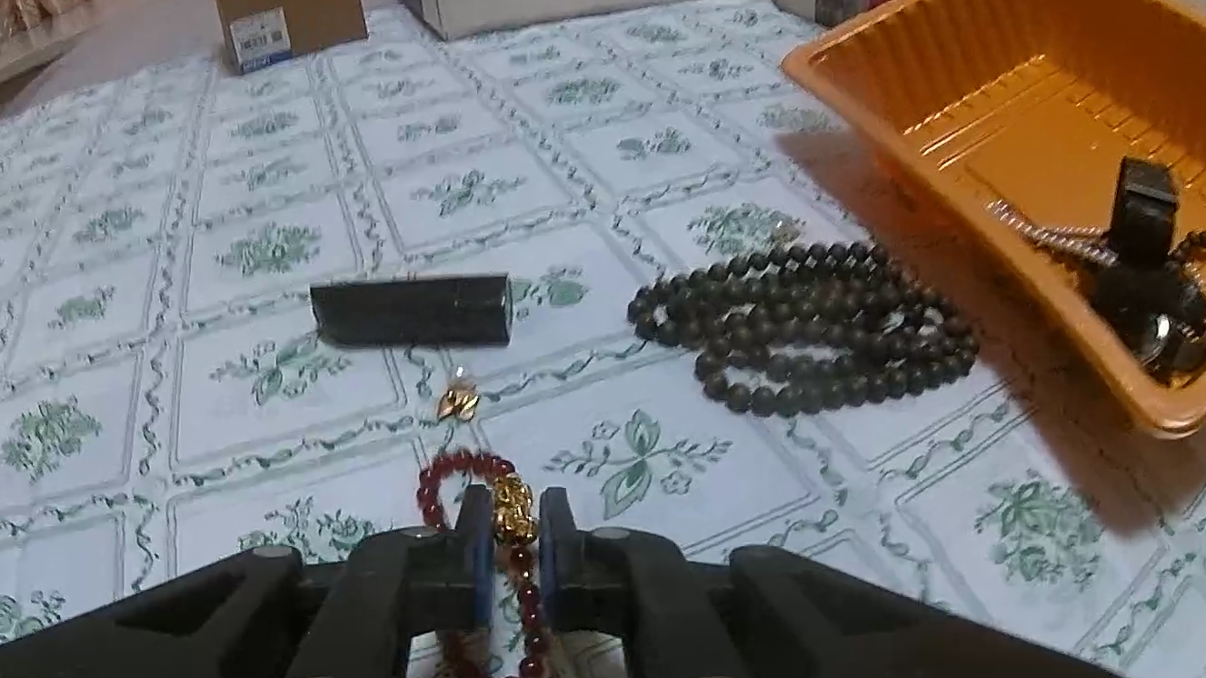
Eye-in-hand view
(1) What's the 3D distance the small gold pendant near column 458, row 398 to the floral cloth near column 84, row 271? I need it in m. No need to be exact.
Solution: Roughly 0.24 m
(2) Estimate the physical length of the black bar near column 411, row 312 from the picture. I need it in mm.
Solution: Roughly 73 mm
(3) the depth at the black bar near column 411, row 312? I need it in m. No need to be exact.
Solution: Roughly 0.24 m
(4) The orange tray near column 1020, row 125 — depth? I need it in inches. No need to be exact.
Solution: Roughly 11 in
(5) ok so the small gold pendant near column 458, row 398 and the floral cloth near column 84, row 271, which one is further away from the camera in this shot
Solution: The floral cloth
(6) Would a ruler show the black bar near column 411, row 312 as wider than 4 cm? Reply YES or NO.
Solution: NO
